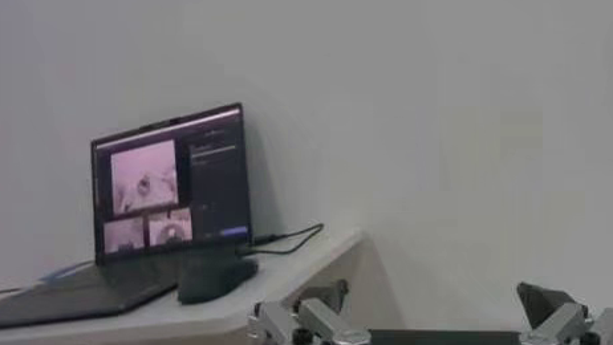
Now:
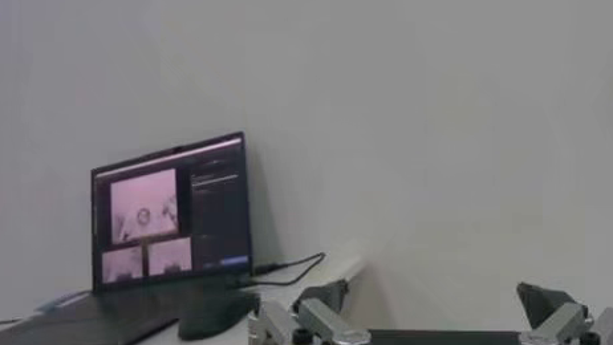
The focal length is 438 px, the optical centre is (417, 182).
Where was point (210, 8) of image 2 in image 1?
out of view
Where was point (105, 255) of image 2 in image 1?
[106, 225]
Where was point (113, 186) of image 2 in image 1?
[113, 157]
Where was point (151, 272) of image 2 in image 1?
[152, 242]
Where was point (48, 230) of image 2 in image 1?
[49, 201]
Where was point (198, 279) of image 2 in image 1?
[198, 248]
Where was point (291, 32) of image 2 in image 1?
[288, 1]
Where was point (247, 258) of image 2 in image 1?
[246, 228]
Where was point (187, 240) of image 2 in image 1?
[187, 211]
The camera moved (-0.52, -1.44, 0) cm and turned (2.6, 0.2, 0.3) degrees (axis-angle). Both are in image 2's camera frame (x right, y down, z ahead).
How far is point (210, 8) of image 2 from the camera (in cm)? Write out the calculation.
In image 1: out of view, so can't triangulate
Estimated depth ≈ 80.4 cm
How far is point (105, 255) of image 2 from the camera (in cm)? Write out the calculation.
In image 1: (106, 225)
Lens distortion: small
Corrected for the turn = (106, 225) rotated by (-2.6, -0.2, -0.3) degrees = (102, 247)
Shift in y = 247 - 255 = -8 px, too small to triangulate
Estimated depth ≈ 84.8 cm
